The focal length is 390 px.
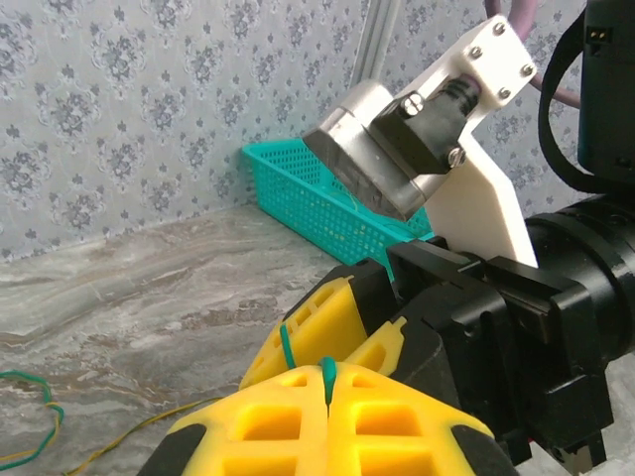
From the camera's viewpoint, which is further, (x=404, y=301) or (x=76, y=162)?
(x=76, y=162)

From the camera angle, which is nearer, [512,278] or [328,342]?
[512,278]

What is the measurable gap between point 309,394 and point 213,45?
0.57 m

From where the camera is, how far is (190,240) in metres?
0.57

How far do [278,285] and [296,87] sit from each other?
0.37 m

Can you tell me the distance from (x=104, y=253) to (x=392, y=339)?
0.49 meters

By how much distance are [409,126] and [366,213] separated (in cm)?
66.5

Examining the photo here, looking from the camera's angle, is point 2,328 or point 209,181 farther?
point 209,181

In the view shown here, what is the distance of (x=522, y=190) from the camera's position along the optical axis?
680 mm

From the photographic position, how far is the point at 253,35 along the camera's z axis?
57.8cm

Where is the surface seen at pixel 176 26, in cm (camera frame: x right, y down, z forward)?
(-18.5, -26.9, 48.8)

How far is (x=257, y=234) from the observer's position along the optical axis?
2.047ft

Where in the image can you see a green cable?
(327, 377)

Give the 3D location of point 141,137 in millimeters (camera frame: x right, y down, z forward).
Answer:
(-245, -137, 523)

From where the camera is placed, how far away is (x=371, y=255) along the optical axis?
0.54m

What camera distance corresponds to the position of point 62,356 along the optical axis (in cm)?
36.0

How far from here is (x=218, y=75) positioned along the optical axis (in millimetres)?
567

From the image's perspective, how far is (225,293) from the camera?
488mm
